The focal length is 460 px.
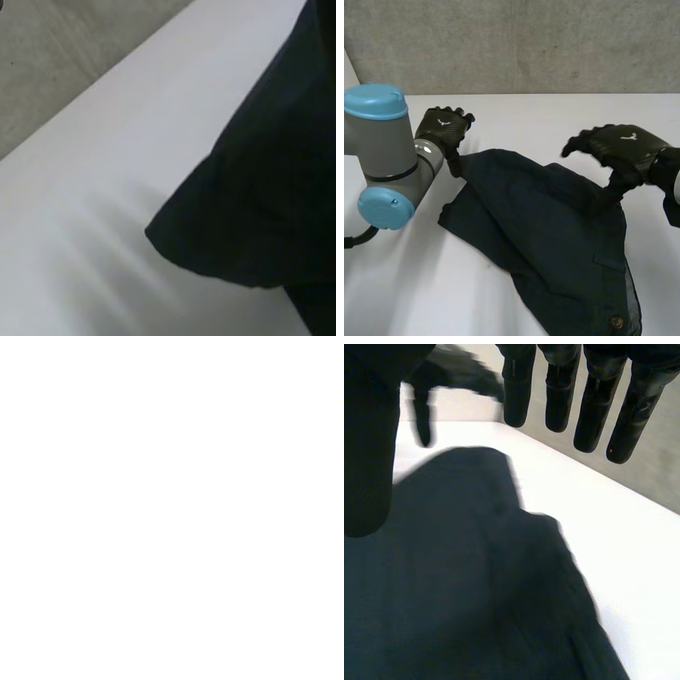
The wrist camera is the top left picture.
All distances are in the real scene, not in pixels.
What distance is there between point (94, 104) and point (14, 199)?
0.510 feet

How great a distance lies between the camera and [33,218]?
0.41m

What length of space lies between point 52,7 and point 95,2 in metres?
0.06

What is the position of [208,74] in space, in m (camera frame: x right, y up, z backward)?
(0.039, 0.093, -0.459)

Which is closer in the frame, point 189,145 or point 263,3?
point 189,145

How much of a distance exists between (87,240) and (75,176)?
101mm

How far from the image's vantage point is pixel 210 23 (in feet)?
1.83

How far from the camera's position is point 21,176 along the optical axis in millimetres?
497

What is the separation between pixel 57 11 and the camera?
564 mm

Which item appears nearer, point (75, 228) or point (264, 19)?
point (75, 228)

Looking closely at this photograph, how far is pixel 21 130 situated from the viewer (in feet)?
1.89

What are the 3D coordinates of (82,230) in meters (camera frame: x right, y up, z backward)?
(-0.067, -0.049, -0.360)

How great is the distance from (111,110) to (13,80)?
0.478 ft

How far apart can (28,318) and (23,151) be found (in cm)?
28.3

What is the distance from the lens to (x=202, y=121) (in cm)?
39.7

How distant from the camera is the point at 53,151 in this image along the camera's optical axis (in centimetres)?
50.4

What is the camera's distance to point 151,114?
0.45 meters

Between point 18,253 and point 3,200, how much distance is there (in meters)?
0.11

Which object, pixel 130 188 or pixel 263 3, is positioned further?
pixel 263 3

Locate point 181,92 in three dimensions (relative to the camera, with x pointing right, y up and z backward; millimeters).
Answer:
(13, 75, -458)

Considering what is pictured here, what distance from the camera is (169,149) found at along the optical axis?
0.39 meters
